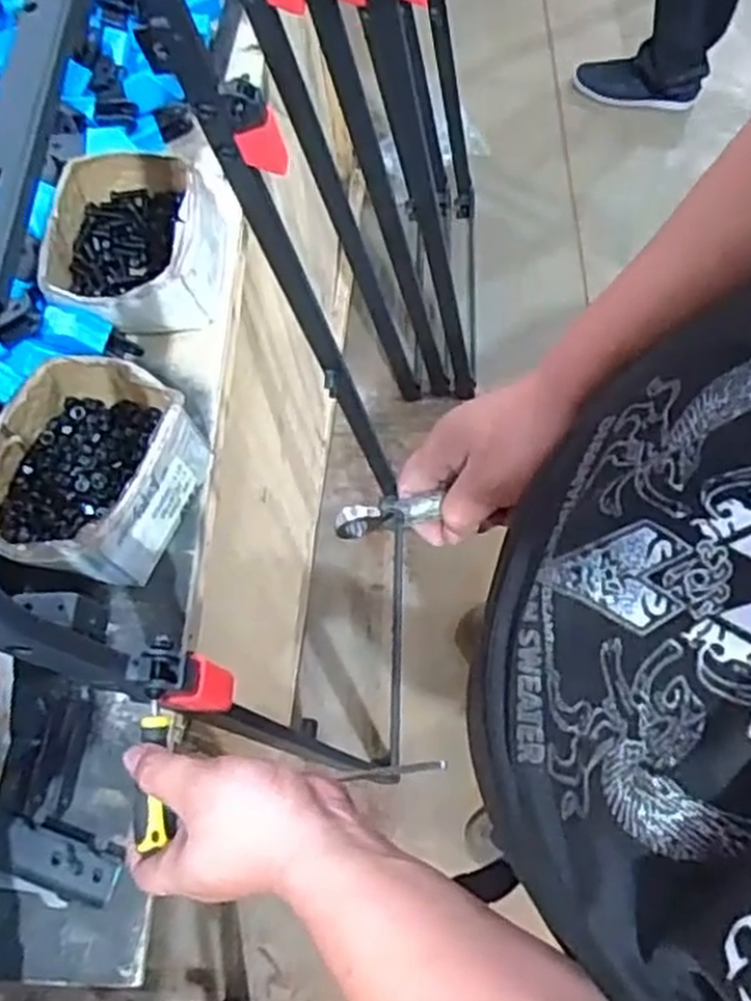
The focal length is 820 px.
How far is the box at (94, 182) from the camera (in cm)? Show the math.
Edge pixels: (41, 243), (228, 243)
Real span: about 17.5 cm
Span in the image = 228 - 41 = 187 px
Depth = focal length * real span / span in the image = 820 * 17.5 / 187 = 76.7 cm
